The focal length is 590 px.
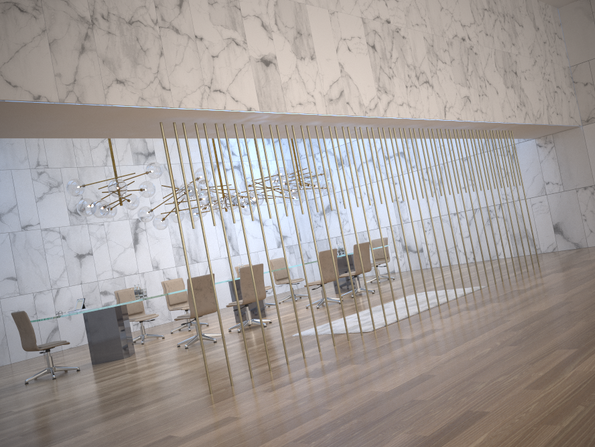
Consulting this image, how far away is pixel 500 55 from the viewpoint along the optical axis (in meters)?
9.98

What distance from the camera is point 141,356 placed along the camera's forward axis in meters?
8.70

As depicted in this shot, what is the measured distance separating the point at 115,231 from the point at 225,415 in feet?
31.7

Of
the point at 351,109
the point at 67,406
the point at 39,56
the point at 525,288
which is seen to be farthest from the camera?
the point at 525,288

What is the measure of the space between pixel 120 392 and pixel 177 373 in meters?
0.69

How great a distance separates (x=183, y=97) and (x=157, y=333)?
24.9 feet

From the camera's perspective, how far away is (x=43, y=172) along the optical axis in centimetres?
1238

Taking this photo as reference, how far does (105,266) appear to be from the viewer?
1299 cm

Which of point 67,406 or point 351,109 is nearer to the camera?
point 67,406

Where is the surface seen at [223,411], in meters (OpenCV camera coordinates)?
(-0.56, 1.43, 4.52)

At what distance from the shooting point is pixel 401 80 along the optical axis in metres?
7.71

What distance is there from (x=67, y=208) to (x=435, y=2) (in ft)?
27.7

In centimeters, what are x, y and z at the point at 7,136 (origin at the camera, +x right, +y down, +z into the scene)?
(-245, -73, 505)

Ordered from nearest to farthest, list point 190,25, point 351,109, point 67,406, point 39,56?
1. point 39,56
2. point 190,25
3. point 67,406
4. point 351,109

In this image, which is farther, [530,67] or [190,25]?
[530,67]

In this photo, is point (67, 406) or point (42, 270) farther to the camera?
point (42, 270)

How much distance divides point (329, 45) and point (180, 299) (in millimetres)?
6525

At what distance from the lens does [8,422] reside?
5714 millimetres

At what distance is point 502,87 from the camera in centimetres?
984

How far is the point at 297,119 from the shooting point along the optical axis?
6503mm

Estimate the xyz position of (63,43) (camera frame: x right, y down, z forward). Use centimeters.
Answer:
(-177, -135, 451)

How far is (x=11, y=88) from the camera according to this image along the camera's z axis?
13.7 ft

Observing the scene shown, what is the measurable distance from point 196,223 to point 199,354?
7413 mm
